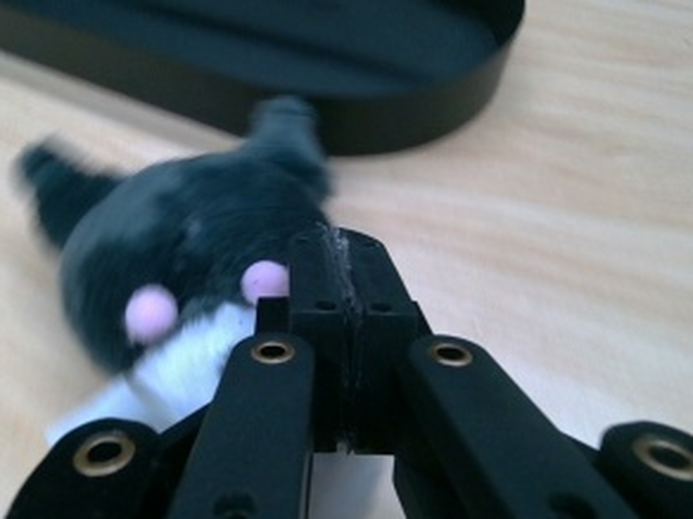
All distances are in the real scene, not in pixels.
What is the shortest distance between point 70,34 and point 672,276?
238 millimetres

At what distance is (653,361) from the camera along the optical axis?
0.156 metres

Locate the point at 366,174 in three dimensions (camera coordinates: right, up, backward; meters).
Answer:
(0.007, 0.032, -0.194)

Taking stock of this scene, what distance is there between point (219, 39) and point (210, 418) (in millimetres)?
224

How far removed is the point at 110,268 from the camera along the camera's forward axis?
0.327 feet

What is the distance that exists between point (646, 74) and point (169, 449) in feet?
0.855

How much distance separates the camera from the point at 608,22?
0.884ft

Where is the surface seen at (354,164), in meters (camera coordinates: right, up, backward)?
(0.003, 0.036, -0.196)

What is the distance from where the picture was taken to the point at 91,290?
0.102m

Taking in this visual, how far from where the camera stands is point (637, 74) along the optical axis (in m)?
0.243

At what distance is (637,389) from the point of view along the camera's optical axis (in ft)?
0.494

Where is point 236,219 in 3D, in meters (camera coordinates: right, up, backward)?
(-0.022, 0.008, -0.099)

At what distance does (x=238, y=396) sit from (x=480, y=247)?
0.129m

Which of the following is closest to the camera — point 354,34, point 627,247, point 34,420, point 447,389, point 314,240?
point 447,389

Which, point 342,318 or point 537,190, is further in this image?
point 537,190

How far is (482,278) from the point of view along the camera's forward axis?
0.169 meters

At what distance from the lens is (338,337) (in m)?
0.078

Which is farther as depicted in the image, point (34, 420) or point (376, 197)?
point (376, 197)

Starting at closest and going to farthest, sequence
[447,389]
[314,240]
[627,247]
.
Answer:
[447,389] < [314,240] < [627,247]

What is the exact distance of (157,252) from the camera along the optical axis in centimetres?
9.6

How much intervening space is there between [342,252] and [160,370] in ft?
0.131

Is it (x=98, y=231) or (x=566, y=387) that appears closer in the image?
(x=98, y=231)
